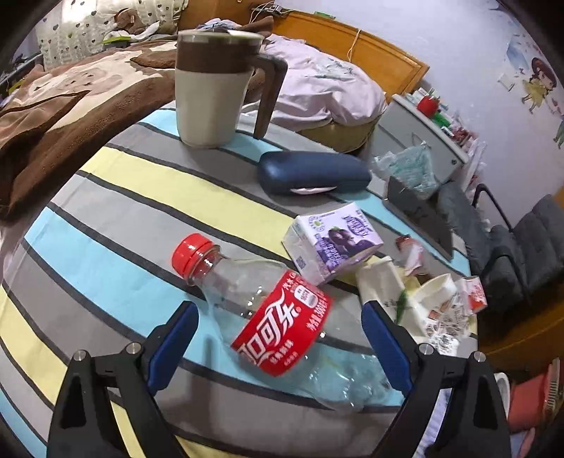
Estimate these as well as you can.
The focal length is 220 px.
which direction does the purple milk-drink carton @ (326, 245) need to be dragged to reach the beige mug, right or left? left
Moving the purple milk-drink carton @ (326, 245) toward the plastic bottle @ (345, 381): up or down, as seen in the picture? down
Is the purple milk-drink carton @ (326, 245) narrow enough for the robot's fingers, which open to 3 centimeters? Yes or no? no
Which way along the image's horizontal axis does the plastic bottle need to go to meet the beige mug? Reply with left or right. left
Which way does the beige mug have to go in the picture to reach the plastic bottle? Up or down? down
